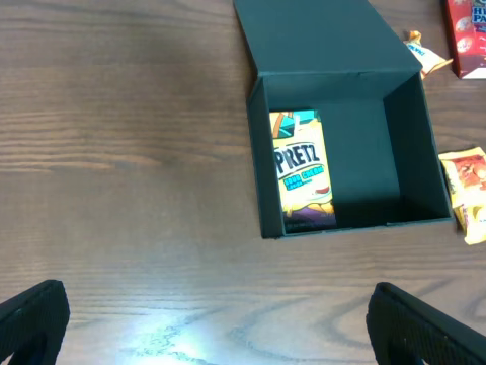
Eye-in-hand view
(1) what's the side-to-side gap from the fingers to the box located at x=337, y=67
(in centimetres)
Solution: 14.2 centimetres to the right, approximately.
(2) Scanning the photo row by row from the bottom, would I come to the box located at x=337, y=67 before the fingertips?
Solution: No.
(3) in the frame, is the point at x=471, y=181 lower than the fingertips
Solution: No.
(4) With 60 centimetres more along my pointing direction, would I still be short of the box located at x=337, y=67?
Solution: no
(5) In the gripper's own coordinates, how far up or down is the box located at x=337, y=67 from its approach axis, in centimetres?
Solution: It's 2.5 centimetres up.
